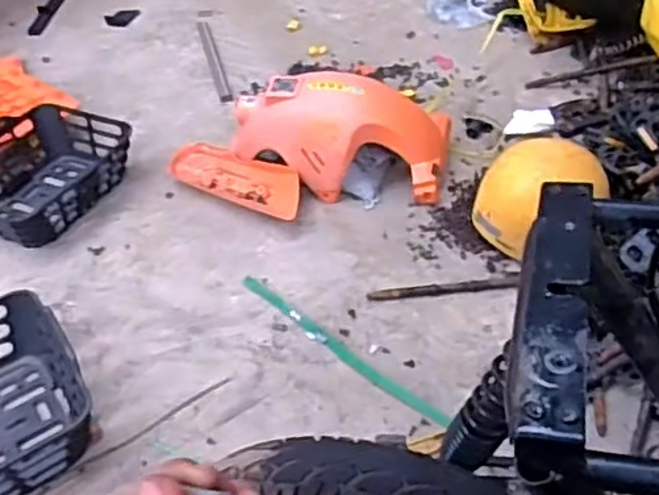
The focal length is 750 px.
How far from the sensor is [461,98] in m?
1.807

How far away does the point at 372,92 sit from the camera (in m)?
1.471

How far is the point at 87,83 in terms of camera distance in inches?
82.59

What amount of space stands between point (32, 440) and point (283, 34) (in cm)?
134.1

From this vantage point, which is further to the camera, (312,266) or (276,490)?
(312,266)

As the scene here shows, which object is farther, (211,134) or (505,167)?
(211,134)

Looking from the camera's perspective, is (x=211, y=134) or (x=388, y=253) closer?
(x=388, y=253)

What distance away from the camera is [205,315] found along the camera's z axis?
53.89 inches

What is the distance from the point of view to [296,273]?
1.414 metres

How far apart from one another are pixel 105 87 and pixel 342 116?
903 millimetres

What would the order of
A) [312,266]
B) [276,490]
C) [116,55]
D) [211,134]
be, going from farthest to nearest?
[116,55] → [211,134] → [312,266] → [276,490]

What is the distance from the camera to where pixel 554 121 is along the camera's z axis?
5.493 feet

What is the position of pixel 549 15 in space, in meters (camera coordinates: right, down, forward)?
(0.590, -0.624, 1.986)

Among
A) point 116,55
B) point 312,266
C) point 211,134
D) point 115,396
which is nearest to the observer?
point 115,396

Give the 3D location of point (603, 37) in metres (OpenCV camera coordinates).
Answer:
(0.704, -0.541, 1.892)

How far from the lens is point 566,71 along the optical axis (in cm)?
186.9

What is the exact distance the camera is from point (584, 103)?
5.685 feet

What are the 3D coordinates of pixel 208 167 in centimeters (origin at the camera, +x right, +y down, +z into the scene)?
(-26.4, -17.4, 167.5)

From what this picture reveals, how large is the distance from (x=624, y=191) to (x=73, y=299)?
1.053 meters

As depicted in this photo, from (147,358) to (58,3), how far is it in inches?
63.56

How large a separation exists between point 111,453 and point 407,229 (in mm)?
671

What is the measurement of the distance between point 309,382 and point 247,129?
1.969 feet

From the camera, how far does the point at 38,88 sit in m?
1.885
